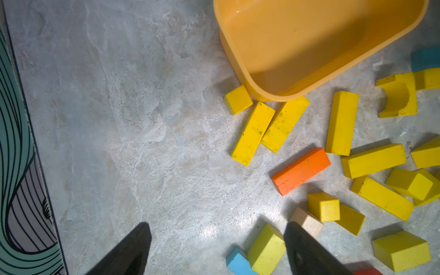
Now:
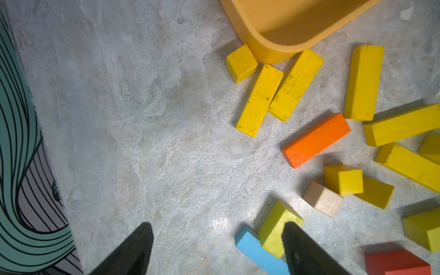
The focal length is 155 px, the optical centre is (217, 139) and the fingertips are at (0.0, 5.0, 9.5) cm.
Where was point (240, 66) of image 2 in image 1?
[237, 103]
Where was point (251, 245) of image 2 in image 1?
[241, 266]
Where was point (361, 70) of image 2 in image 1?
[340, 112]
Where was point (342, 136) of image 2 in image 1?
[323, 168]
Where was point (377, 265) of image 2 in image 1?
out of view
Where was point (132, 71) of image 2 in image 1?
[134, 98]
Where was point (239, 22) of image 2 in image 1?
[236, 66]
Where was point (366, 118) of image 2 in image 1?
[344, 154]
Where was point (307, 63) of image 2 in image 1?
[295, 103]
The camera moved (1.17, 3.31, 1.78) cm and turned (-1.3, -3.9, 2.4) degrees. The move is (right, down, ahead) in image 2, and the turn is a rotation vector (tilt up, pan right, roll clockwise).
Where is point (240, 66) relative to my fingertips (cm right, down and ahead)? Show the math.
Match in image 1: (237, 103)
Lens distortion: small
With the camera's turn undone = (237, 103) rotated by (1.3, 3.9, -2.4) degrees = (246, 98)
Parallax in y = 98 - 66 = 32 px
Pixels from centre = 98 - 139 = -41 px
Depth = (focal length × move down - pixels from centre × move ahead) / parallax = (155 × 3.31 - (-41) × 1.78) / 32 = (513.05 - (-72.98)) / 32 = 586.03 / 32 = 18.3 cm
Right of the camera ≈ 2.7 cm
Down from the camera ≈ -8.1 cm
From the fingertips = (right, down, depth) - fingertips = (2.7, -8.1, 18.3) - (0.0, 5.0, 9.5) = (2.7, -13.1, 8.8) cm
Between the fingers? no
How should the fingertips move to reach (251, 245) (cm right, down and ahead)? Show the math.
Match in image 1: (241, 266)
Lens distortion: small, but non-square pixels can throw off triangulation
Estimated depth ≈ 21.4 cm
Right of the camera ≈ 4.7 cm
Down from the camera ≈ 13.7 cm
From the fingertips = (right, down, depth) - fingertips = (4.7, 13.7, 21.4) - (0.0, 5.0, 9.5) = (4.7, 8.7, 11.9) cm
Between the fingers? no
